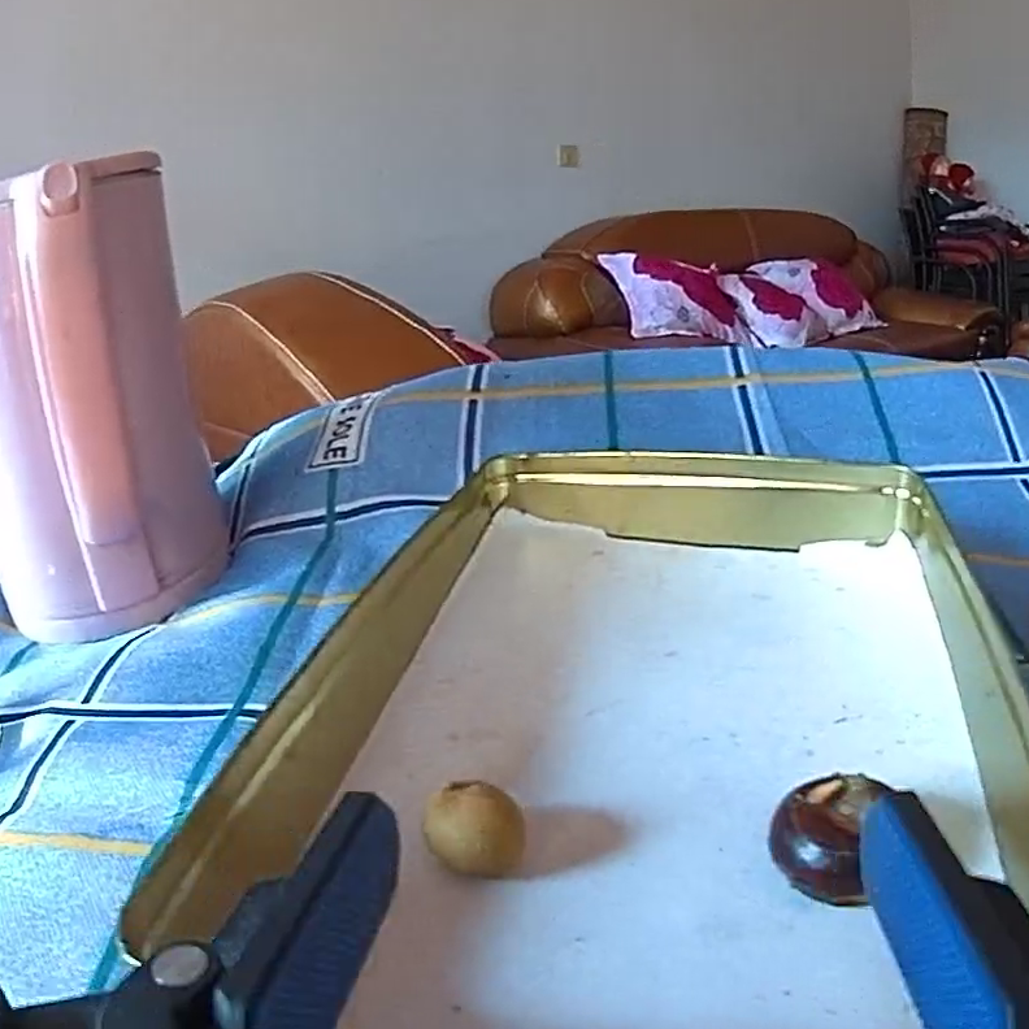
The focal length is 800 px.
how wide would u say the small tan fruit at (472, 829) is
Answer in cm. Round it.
It measures about 3 cm.
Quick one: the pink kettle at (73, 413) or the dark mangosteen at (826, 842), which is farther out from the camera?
The pink kettle, by depth.
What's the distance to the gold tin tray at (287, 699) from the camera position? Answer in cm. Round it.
The depth is 20 cm.
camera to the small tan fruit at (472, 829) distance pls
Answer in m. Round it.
Its depth is about 0.19 m.
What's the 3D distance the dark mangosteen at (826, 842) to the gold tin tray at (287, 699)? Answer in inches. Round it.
My estimate is 6 in.
